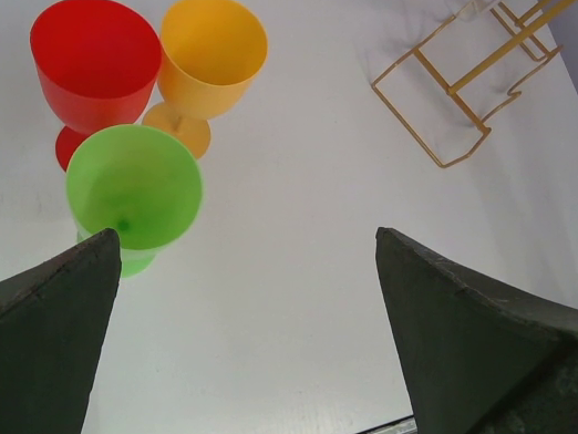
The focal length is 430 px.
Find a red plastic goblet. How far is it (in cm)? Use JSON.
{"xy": [96, 51], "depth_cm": 33.0}
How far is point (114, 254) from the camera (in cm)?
14.3
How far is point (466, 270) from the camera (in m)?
0.103
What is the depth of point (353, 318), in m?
0.467
